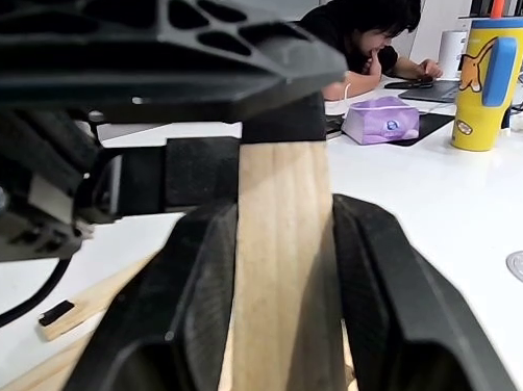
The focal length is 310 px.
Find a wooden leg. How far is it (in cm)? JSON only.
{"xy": [287, 283], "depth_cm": 8.4}
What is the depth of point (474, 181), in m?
0.45
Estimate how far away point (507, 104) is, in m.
0.53
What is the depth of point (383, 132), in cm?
60.8
